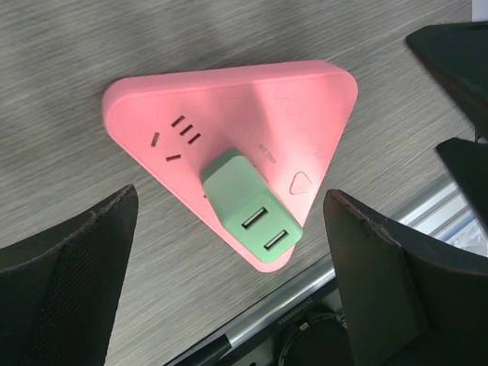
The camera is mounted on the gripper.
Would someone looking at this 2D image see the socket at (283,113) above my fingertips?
yes
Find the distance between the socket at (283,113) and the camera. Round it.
19 centimetres
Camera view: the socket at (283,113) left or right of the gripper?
right
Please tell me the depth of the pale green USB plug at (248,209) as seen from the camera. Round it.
16 centimetres
